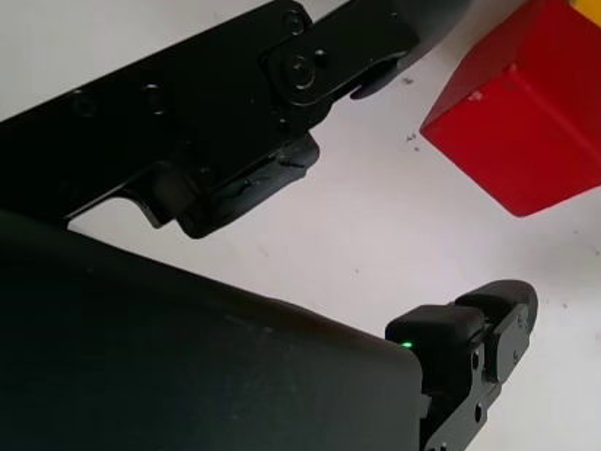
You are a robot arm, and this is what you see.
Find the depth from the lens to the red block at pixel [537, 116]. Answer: roughly 0.154 m
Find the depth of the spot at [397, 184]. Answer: roughly 0.300 m
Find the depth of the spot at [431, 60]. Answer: roughly 0.225 m
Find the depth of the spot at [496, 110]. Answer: roughly 0.162 m
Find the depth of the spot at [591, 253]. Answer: roughly 0.260 m
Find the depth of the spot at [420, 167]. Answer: roughly 0.279 m
